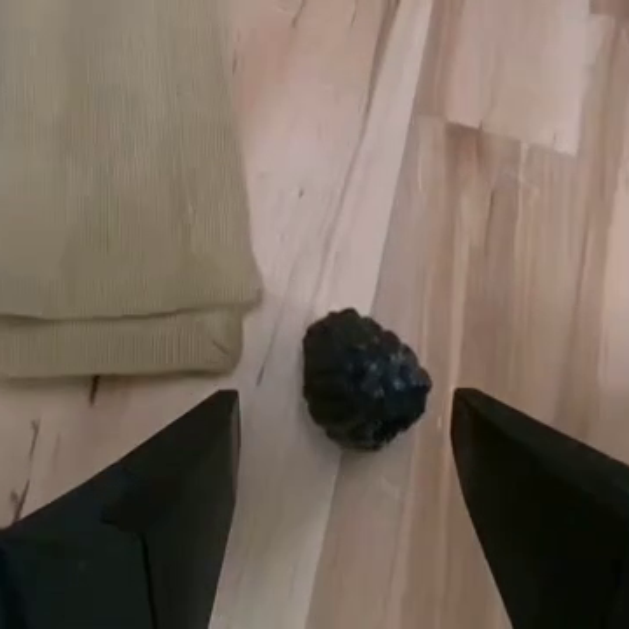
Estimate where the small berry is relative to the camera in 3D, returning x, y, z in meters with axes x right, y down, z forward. [0.012, 0.011, 0.101]
